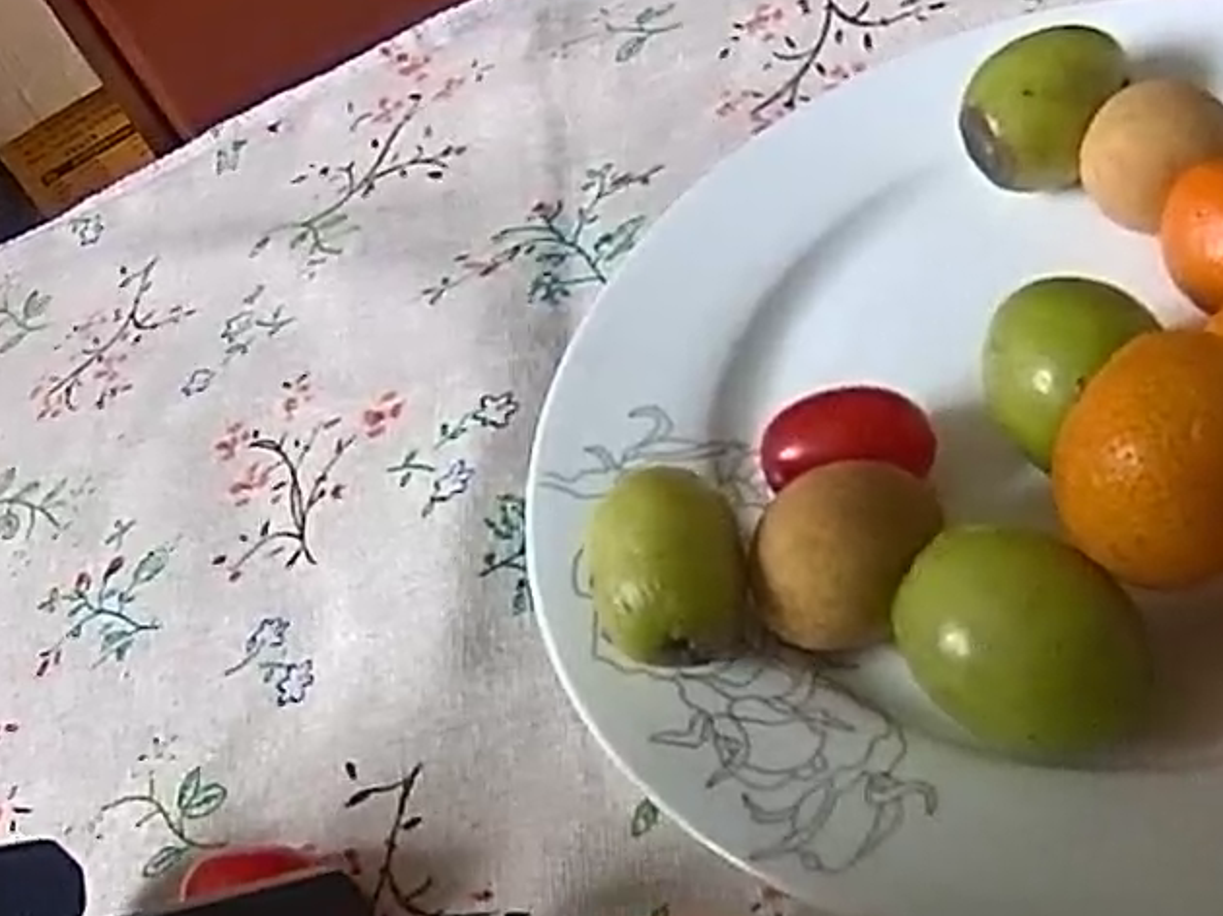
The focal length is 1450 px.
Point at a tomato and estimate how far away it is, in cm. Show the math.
Position in the image: (835, 425)
Opposite edges: (762, 443), (932, 427)
Span in the image = sqrt((932 - 762)**2 + (443 - 427)**2) = 171 px
Actual span ~ 2.7 cm
Distance from the camera = focal length * actual span / span in the image = 1450 * 2.7 / 171 = 22.9 cm
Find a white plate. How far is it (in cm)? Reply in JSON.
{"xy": [845, 251], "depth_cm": 26.5}
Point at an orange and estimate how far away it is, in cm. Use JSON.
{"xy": [1181, 443], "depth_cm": 16.6}
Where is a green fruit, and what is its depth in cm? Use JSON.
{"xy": [1029, 101], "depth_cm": 24.1}
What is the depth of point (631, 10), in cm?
34.4
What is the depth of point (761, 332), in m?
0.260
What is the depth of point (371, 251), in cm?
33.2
